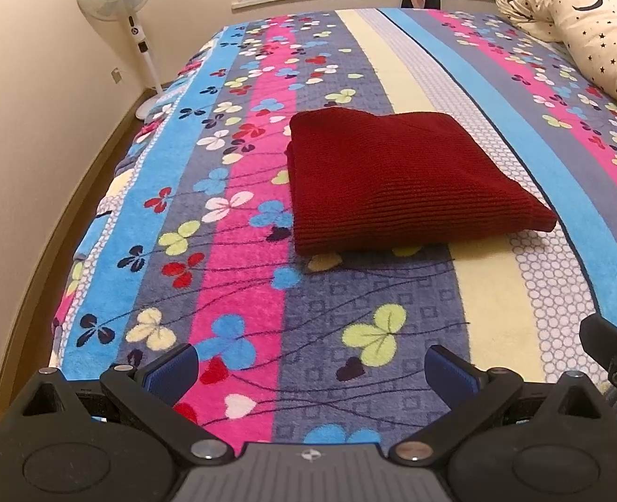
- Taking the red knitted garment @ column 399, row 180 as the reference, how far behind it is point column 336, row 129 in depth? I need it in cm.
= 8.3
- What's the distance to the bed @ column 488, row 306 from the camera position? I need it in cm.
= 37.0
- camera to point column 410, row 65 distance pls
I need it in cm.
= 84.2
- For point column 172, row 440 and point column 434, row 319, whose distance to the camera is larger?
= point column 434, row 319
- Tell me if point column 405, row 210 is beyond 49 cm from the camera. True or false?
= False
- distance from camera to point column 423, row 180? I need it in cm.
= 39.5
- Point column 31, row 220 — depth? I need it in cm.
= 111.3
